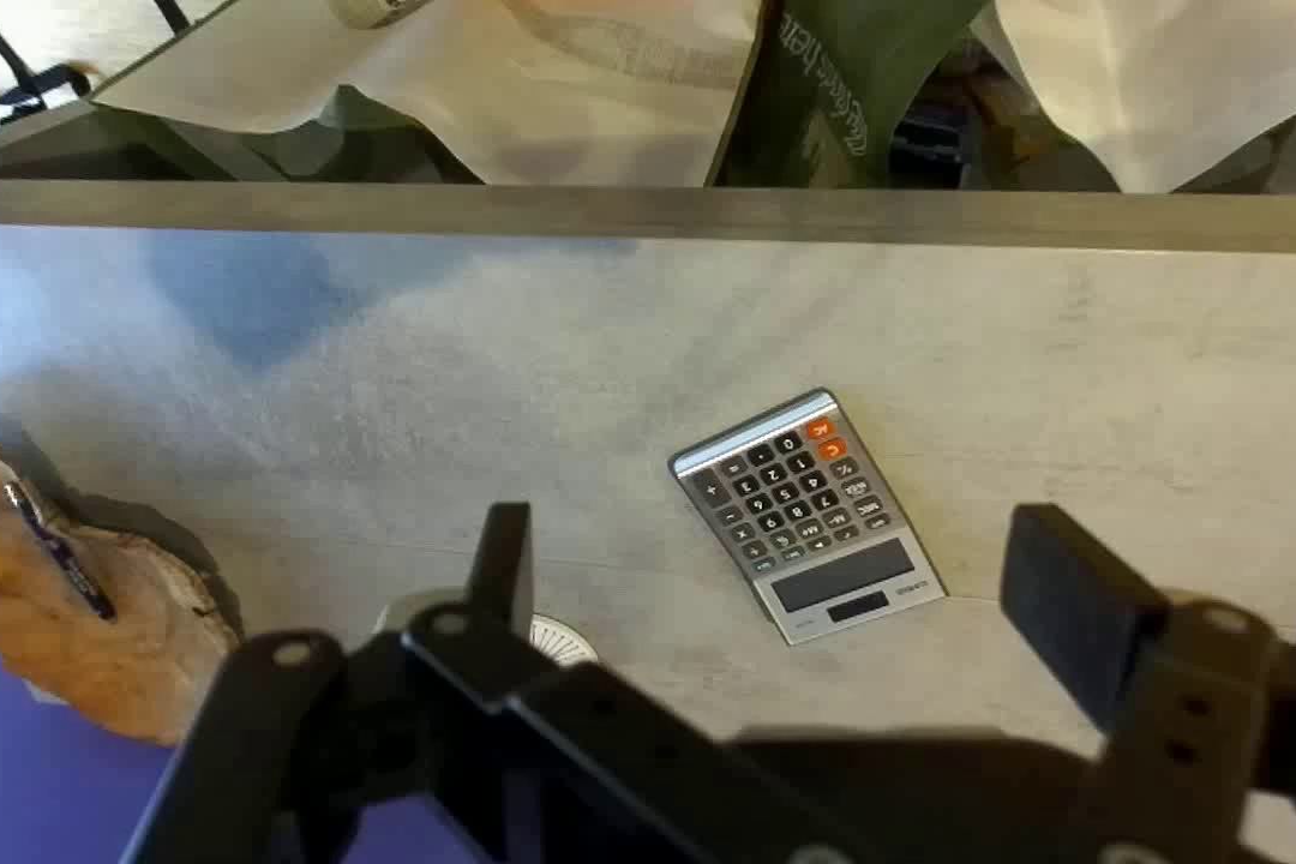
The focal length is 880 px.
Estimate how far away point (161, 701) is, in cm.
69.3
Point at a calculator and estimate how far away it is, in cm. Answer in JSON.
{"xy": [781, 481], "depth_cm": 49.4}
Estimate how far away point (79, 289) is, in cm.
52.3
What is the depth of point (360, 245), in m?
0.473
